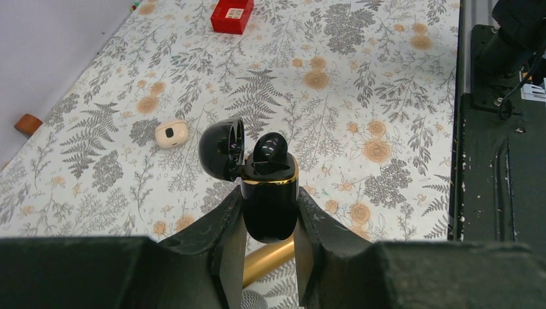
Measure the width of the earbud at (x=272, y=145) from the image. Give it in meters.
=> 0.013 meters.
